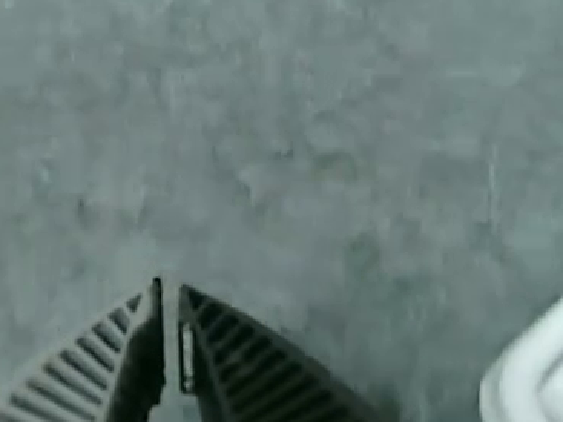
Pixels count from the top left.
the spot at x=169, y=180 z-depth: 25 cm
the spot at x=289, y=112 z-depth: 28 cm
the spot at x=59, y=177 z-depth: 25 cm
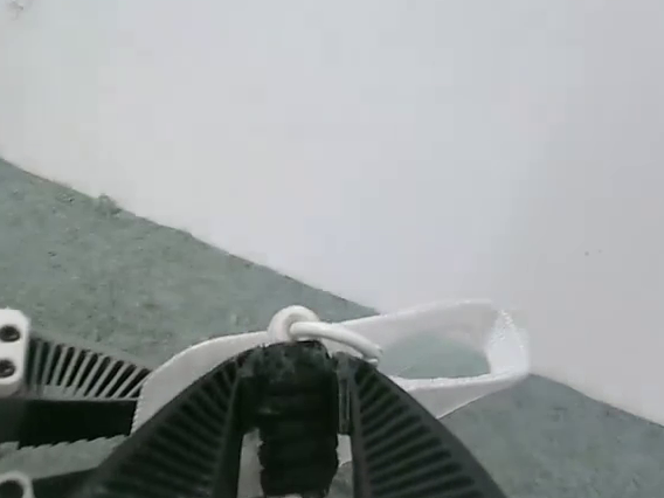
the spot at x=106, y=240 z-depth: 54 cm
the spot at x=135, y=64 z-depth: 55 cm
the spot at x=221, y=105 z-depth: 54 cm
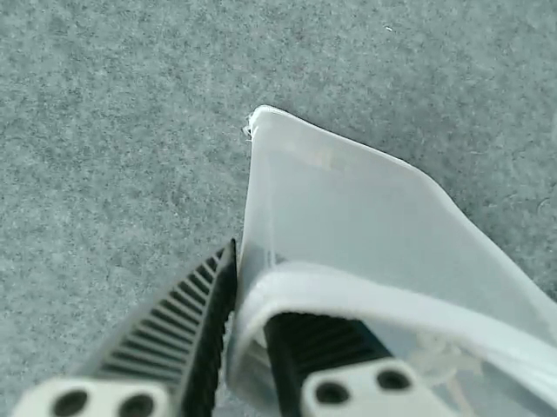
the spot at x=42, y=145 z-depth: 27 cm
the spot at x=84, y=311 z-depth: 27 cm
the spot at x=134, y=170 z-depth: 27 cm
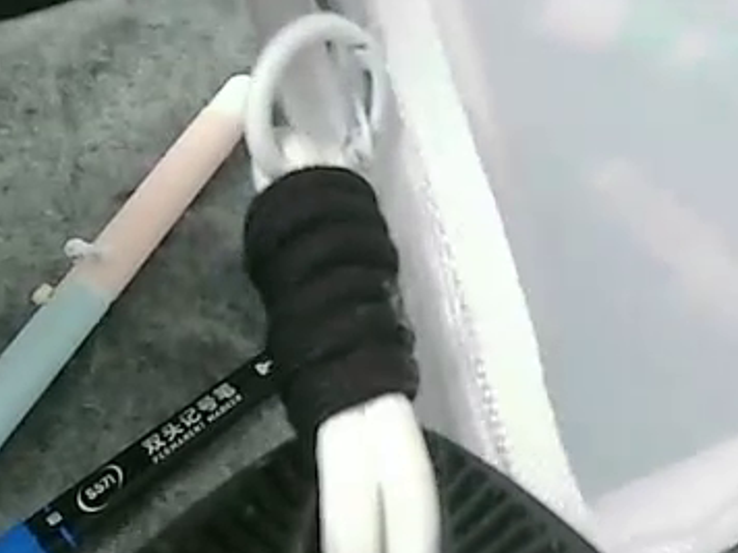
the spot at x=280, y=504 z-depth: 11 cm
the spot at x=544, y=506 z-depth: 11 cm
the spot at x=121, y=342 z-depth: 23 cm
